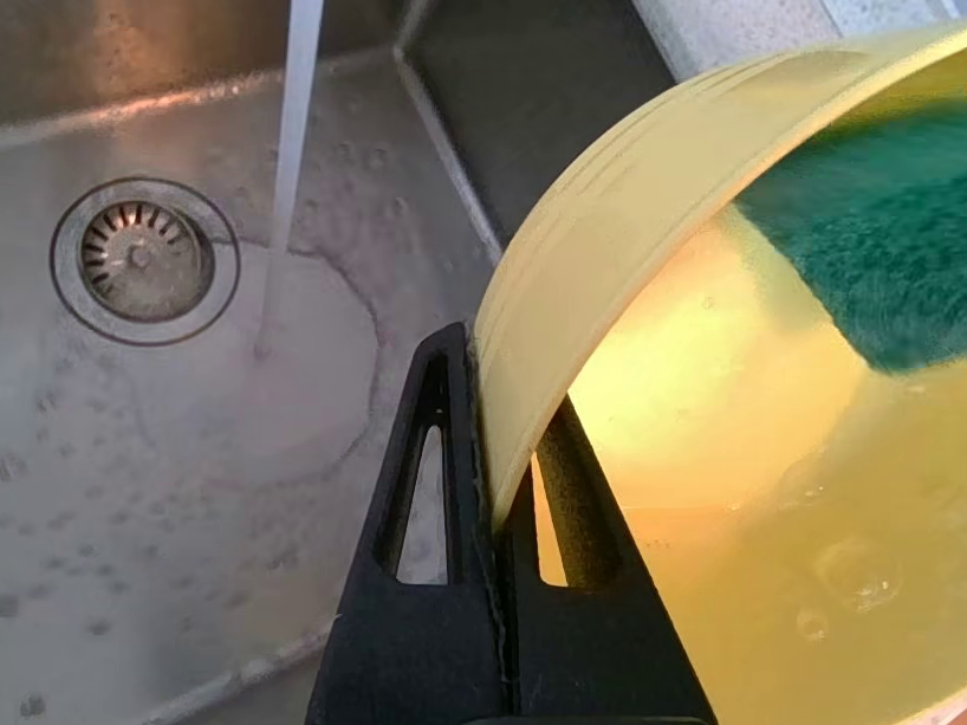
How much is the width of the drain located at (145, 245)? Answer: Measured across, the drain located at (145, 245) comes to 0.119 m.
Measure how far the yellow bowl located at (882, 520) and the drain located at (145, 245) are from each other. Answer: distance from the yellow bowl located at (882, 520) to the drain located at (145, 245) is roughly 0.469 m
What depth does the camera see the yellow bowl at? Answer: The distance from the camera to the yellow bowl is 0.154 m.
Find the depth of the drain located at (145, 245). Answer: The distance from the camera to the drain located at (145, 245) is 0.521 m.
